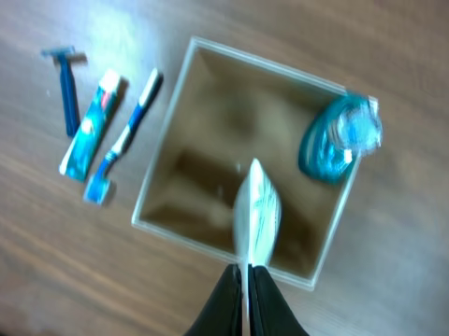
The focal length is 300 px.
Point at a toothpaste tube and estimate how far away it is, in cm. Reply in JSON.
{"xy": [74, 167], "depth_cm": 38.7}
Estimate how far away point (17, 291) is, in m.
0.402
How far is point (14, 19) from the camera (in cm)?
39.2
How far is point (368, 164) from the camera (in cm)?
38.5
